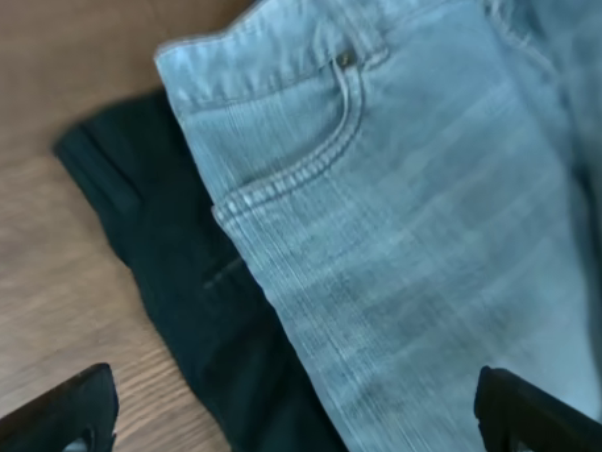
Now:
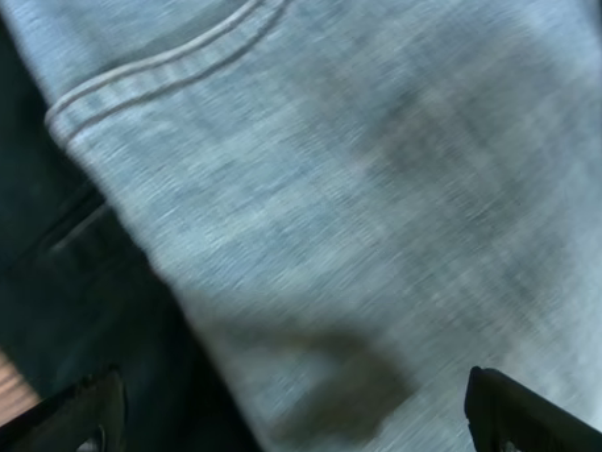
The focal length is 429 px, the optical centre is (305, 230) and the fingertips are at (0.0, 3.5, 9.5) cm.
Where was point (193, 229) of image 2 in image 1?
[290, 276]
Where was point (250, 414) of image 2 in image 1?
[322, 392]
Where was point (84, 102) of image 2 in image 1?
[233, 203]
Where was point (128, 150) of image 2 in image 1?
[255, 231]
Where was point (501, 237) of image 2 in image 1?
[485, 288]
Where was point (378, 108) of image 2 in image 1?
[406, 205]
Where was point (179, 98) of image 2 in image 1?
[287, 199]
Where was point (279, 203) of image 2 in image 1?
[343, 262]
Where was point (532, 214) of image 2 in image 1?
[508, 273]
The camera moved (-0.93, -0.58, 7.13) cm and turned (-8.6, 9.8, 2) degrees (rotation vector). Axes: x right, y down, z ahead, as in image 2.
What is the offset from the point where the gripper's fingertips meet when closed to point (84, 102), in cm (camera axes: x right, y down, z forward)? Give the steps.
Same point in image 1: (233, 203)
Lens distortion: small
Corrected for the turn = (233, 203) rotated by (8.6, -9.8, -2) degrees = (150, 138)
Disparity in x = 150 - 84 = 66 px
Pixels from centre = 150 - 305 = -155 px
Depth = (focal length × move right - pixels from centre × move ahead) / disparity = (429 × (-0.93) - (-155) × 7.13) / 66 = (-398.97 - (-1105.15)) / 66 = 706.18 / 66 = 10.7 cm
Right of the camera = (x - centre x) × depth / focal length = (84 - 305) × 10.7 / 429 = -5.5 cm
Down from the camera = (y - centre y) × depth / focal length = (102 - 230) × 10.7 / 429 = -3.2 cm
Offset = (right, down, depth) - fingertips = (-5.5, -3.2, 10.7) - (0.0, 3.5, 9.5) = (-5.5, -6.7, 1.2) cm
Between the fingers? no
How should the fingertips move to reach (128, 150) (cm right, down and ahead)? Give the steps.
Same point in image 1: (255, 231)
Lens distortion: small
Corrected for the turn = (255, 231) rotated by (8.6, -9.8, -2) degrees = (176, 168)
Disparity in x = 176 - 128 = 48 px
Pixels from centre = 176 - 305 = -129 px
Depth = (focal length × move right - pixels from centre × move ahead) / disparity = (429 × (-0.93) - (-129) × 7.13) / 48 = (-398.97 - (-919.77)) / 48 = 520.8 / 48 = 10.8 cm
Right of the camera = (x - centre x) × depth / focal length = (128 - 305) × 10.8 / 429 = -4.5 cm
Down from the camera = (y - centre y) × depth / focal length = (150 - 230) × 10.8 / 429 = -2.0 cm
Offset = (right, down, depth) - fingertips = (-4.5, -2.0, 10.8) - (0.0, 3.5, 9.5) = (-4.5, -5.5, 1.3) cm
Between the fingers? no
